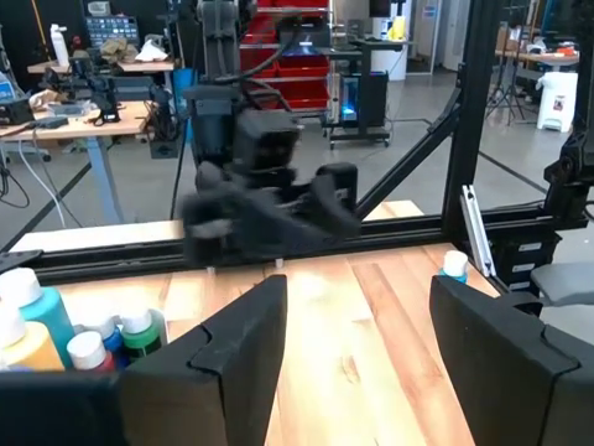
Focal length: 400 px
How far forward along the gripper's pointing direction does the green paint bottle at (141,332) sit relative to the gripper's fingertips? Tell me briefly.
About 22.7 cm.
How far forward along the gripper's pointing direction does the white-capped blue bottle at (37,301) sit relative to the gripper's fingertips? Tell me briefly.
About 19.8 cm.
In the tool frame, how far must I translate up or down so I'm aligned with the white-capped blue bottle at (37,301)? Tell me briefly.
You'd move 11.9 cm down.
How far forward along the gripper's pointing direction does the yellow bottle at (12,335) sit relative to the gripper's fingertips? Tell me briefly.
About 14.9 cm.
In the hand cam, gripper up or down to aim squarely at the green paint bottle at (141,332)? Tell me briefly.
Should be down.
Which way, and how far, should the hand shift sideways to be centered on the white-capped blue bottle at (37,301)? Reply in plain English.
For the white-capped blue bottle at (37,301): 25.5 cm to the left.
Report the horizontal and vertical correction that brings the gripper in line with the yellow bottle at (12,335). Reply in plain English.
Needs 24.0 cm to the left and 11.9 cm down to point at the yellow bottle at (12,335).
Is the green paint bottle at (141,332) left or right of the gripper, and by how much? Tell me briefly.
Estimate: 18.7 cm to the left.
